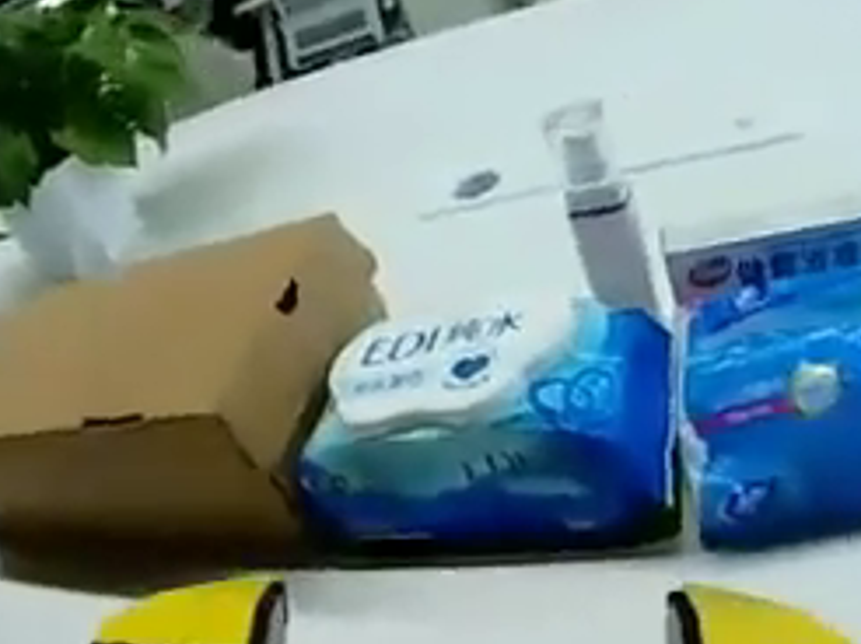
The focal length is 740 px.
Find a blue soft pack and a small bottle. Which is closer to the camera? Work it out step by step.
Blue soft pack: pixel (512, 425), depth: about 25.4 cm
Small bottle: pixel (603, 222), depth: about 31.8 cm
Depths: 25.4 < 31.8
Closer to the camera: blue soft pack
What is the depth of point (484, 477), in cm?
26.4
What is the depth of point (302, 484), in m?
0.29
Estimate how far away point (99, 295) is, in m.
0.41
